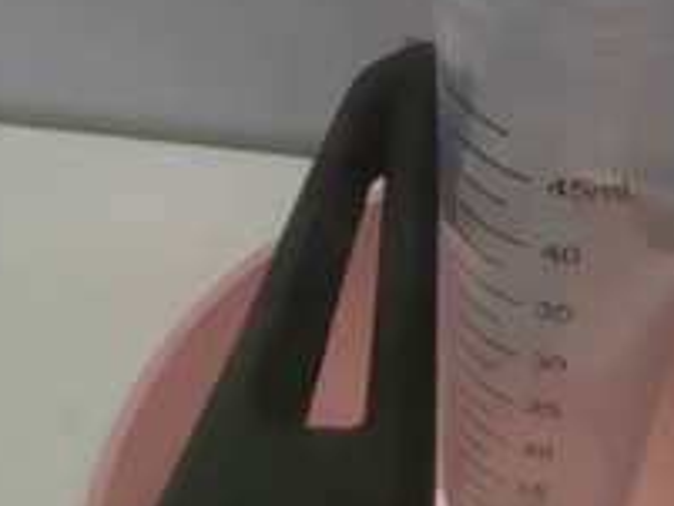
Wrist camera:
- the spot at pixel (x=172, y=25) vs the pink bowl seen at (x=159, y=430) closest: the pink bowl seen at (x=159, y=430)
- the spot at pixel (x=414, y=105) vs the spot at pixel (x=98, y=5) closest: the spot at pixel (x=414, y=105)
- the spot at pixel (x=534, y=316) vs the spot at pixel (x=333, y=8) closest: the spot at pixel (x=534, y=316)
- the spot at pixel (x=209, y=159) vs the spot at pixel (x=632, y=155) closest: the spot at pixel (x=632, y=155)
